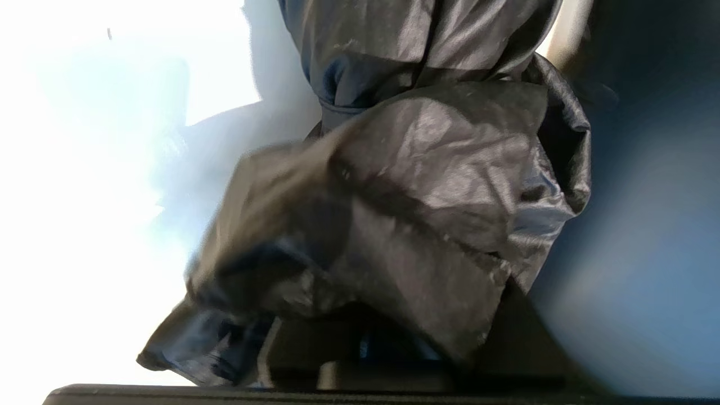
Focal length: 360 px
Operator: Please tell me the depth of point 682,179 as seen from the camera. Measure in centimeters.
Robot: 31.8 cm
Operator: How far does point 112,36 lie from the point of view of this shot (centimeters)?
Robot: 11.4 cm
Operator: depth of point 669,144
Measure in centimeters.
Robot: 31.6 cm
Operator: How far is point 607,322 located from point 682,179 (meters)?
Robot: 0.192 m
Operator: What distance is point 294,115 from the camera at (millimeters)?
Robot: 160 mm
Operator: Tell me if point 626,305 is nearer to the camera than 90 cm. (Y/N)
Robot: Y
